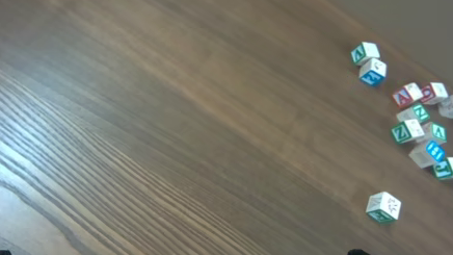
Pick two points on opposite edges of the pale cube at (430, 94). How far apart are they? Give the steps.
Real span ≈ 4.6 cm
Edges: (421, 99), (445, 87)
Span in the image = √((445 - 421)² + (99 - 87)²) = 27 px
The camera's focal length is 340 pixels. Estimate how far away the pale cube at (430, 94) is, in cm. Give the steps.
Distance = focal length · real span / span in the image = 340 · 4.6 / 27 = 57.9 cm
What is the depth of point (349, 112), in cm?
55.5
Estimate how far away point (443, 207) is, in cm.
53.6
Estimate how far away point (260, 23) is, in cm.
57.3
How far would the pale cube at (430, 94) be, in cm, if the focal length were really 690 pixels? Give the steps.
Distance = focal length · real span / span in the image = 690 · 4.6 / 27 = 117.6 cm
